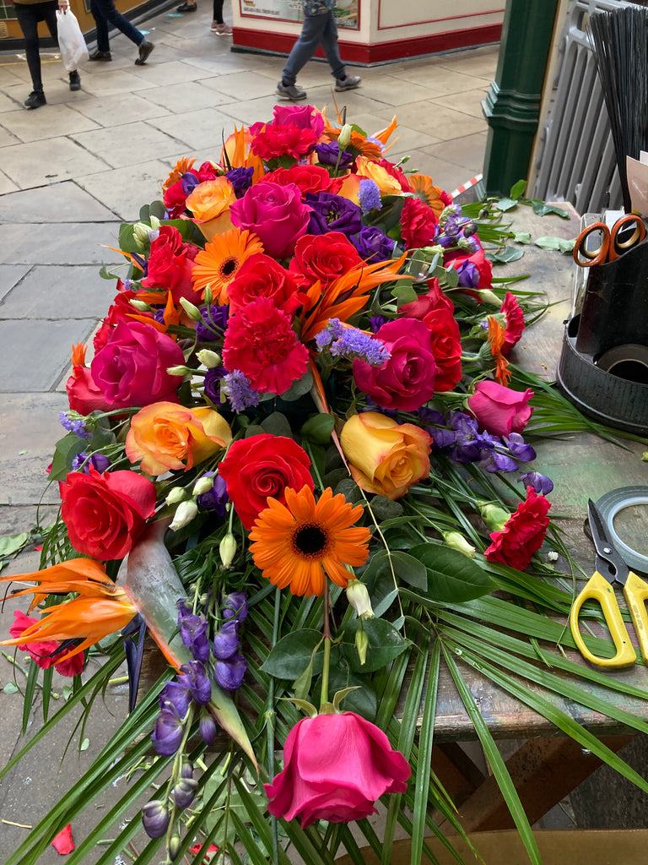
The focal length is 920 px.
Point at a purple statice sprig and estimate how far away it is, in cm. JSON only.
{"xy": [352, 344], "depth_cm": 75.3}
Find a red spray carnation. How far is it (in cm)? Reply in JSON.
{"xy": [264, 348], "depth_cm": 73.3}
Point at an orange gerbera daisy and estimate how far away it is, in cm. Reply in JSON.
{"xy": [309, 541], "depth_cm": 67.6}
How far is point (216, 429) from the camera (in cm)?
77.2
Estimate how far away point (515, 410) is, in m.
0.838
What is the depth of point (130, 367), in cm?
77.9
